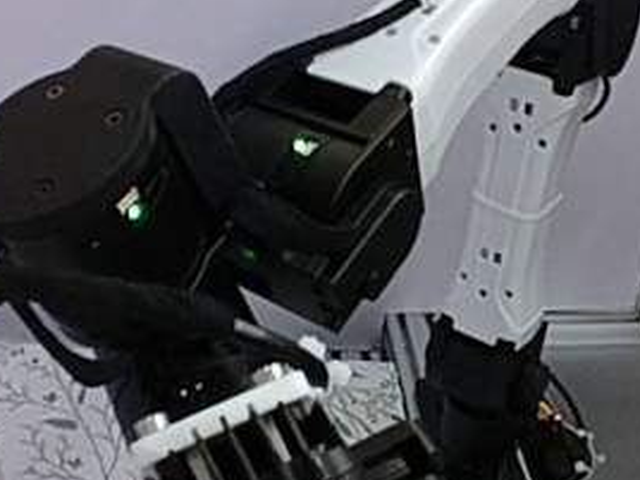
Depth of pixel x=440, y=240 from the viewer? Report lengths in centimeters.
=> Pixel x=440, y=240 sits about 80.3cm away.
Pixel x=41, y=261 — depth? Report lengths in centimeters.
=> That's 19.5cm.
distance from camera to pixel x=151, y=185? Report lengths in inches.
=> It's about 8.0in away.
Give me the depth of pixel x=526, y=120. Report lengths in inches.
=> Looks like 18.9in.
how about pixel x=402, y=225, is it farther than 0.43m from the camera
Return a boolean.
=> false
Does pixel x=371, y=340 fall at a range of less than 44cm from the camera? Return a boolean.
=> false
